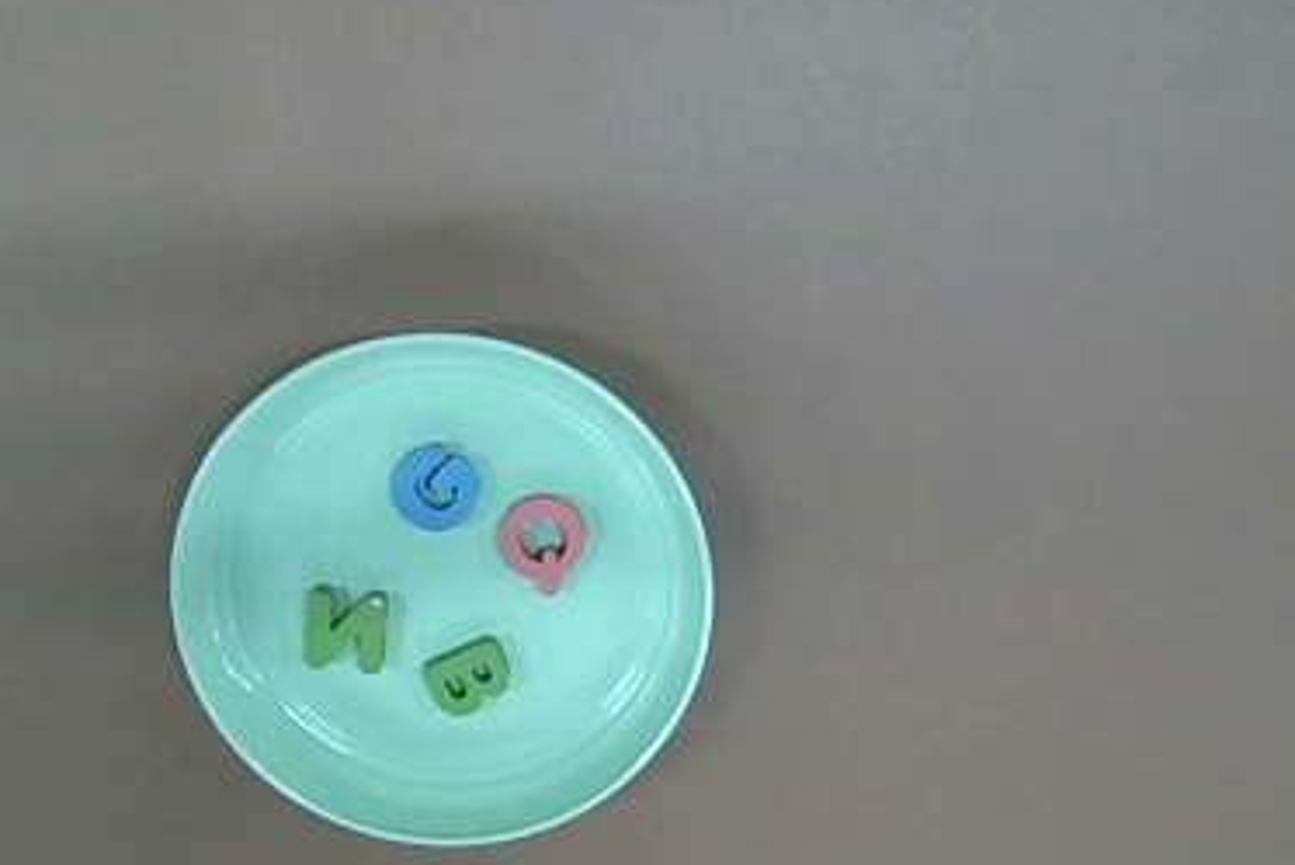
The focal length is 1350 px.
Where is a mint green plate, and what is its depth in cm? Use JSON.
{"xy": [289, 508], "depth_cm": 50.5}
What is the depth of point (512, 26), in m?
0.470
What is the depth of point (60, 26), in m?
0.463
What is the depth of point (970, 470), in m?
0.518
